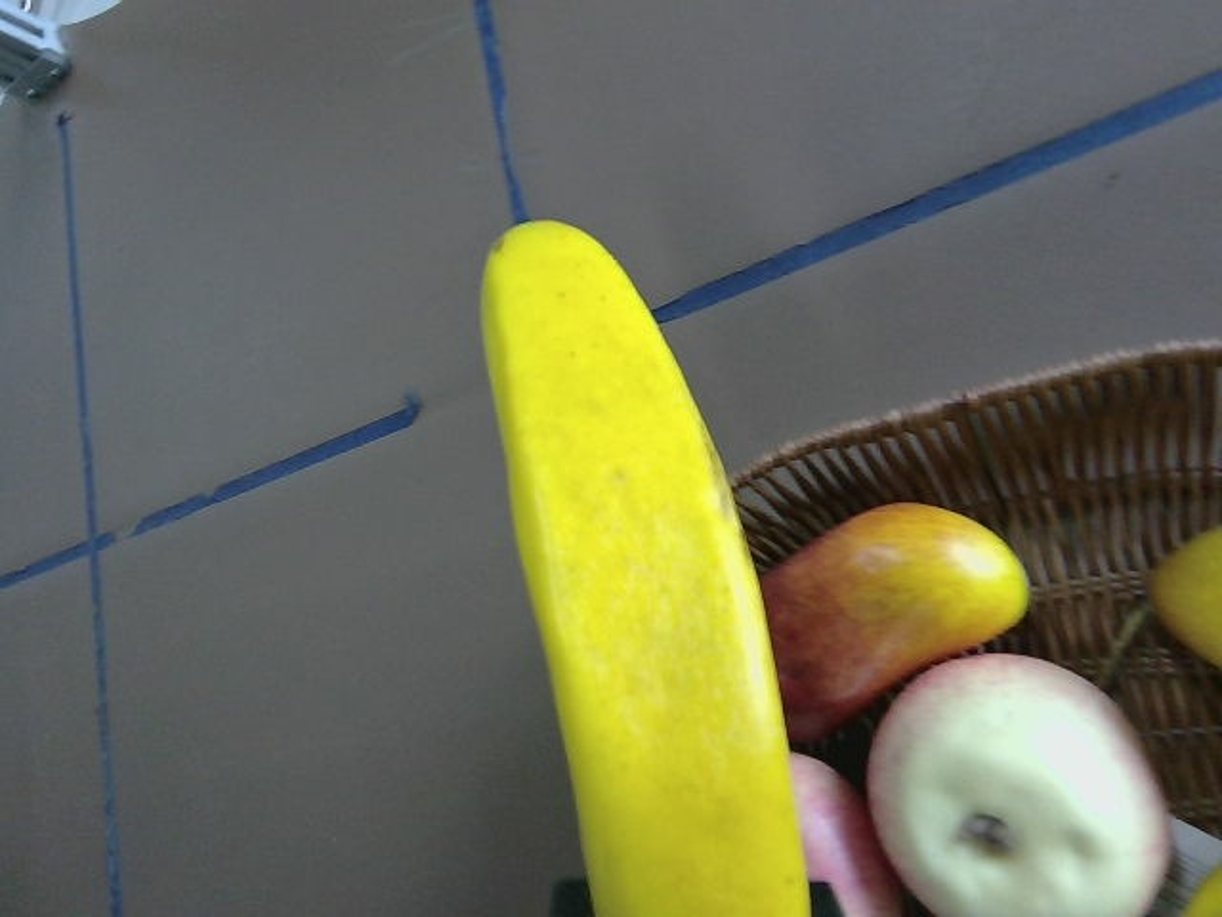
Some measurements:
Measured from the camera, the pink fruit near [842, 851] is 265 mm away.
